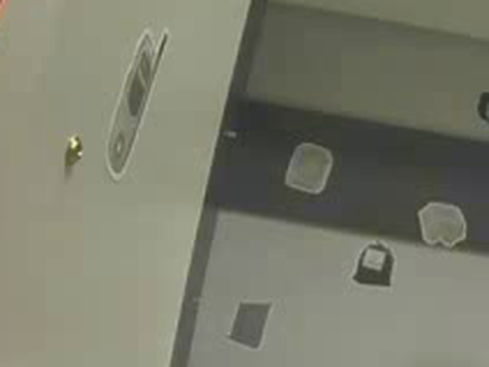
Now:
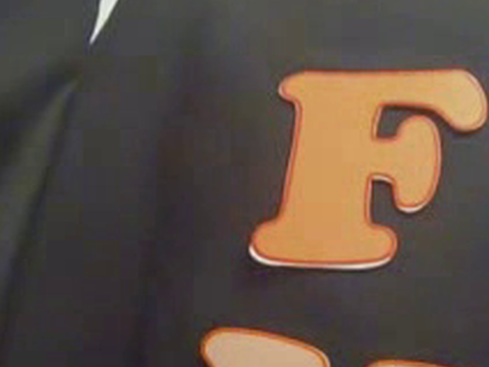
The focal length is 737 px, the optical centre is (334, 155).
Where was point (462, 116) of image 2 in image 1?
out of view
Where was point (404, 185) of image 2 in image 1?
out of view
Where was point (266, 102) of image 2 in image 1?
out of view
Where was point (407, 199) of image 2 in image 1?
out of view
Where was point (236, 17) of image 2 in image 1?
out of view
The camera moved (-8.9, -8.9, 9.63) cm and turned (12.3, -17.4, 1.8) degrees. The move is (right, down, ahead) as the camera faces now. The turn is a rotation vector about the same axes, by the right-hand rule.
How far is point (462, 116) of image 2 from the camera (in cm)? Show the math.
Same point in image 1: out of view, so can't triangulate
Depth by eye: about 94.0 cm
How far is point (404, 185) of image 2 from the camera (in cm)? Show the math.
Same point in image 1: out of view, so can't triangulate
Depth by eye: about 90.4 cm
